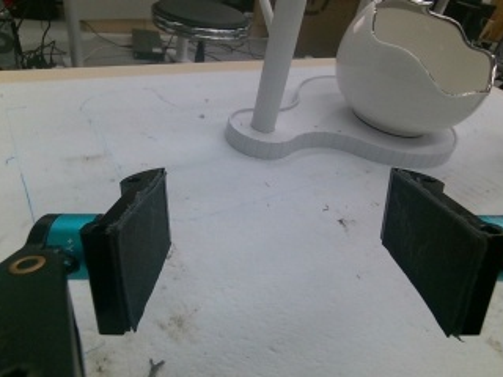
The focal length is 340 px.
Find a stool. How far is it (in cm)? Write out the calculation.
Position in the image: (198, 19)
Endpoints: (165, 31), (247, 31)
Span in the image = 247 - 165 = 82 px
Actual span: about 25.6 cm
Distance from the camera = focal length * actual span / span in the image = 340 * 25.6 / 82 = 106.1 cm
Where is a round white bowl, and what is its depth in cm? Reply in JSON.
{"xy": [414, 74], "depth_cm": 26.0}
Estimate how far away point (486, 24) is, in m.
3.635
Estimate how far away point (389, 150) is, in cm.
29.6
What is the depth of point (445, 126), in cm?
29.6
